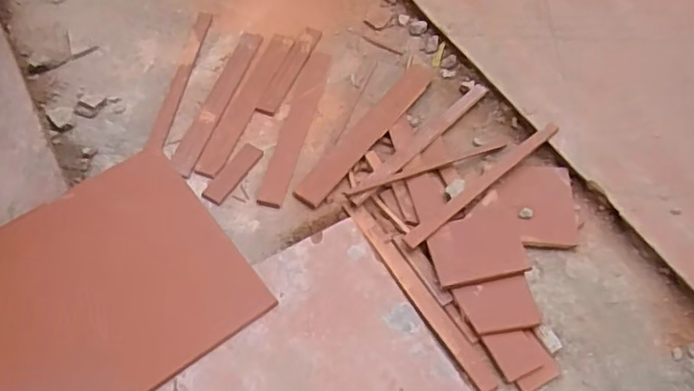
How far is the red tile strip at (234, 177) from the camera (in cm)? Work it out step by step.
Edges: (256, 146), (209, 200)
True span ~ 17.0 cm
Span in the image = sqrt((256 - 209)**2 + (200 - 146)**2) = 72 px
Focal length ~ 610 px
Distance = focal length * true span / span in the image = 610 * 17.0 / 72 = 144.0 cm
